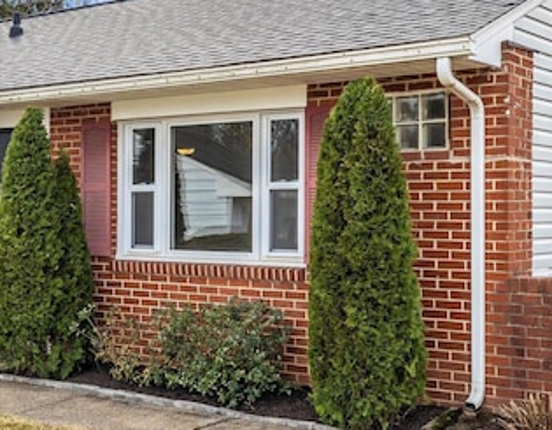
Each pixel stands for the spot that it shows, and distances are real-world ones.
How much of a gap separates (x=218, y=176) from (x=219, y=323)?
1.29m

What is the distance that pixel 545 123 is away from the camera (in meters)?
7.07

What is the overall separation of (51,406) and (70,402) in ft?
0.61

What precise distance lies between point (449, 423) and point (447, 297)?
0.88 meters

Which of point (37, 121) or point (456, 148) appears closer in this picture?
point (456, 148)

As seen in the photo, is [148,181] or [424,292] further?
[148,181]

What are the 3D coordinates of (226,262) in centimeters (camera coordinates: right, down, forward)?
(-41, 39, 745)

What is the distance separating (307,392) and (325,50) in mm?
2563

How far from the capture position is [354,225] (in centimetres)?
604

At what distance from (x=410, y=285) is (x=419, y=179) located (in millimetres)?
898

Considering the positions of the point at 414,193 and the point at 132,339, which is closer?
the point at 414,193

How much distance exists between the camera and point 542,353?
6170mm

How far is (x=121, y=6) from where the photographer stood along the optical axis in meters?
11.7

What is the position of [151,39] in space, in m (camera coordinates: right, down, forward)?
(-1.24, -1.75, 8.94)

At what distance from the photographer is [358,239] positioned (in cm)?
604

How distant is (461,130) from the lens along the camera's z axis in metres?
6.46

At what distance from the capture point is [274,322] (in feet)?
23.0

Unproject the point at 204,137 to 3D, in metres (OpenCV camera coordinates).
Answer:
(-0.61, -0.65, 7.62)

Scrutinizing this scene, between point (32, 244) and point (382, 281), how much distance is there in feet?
10.4

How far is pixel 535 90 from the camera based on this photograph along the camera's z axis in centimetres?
694

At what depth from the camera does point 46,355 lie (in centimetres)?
766
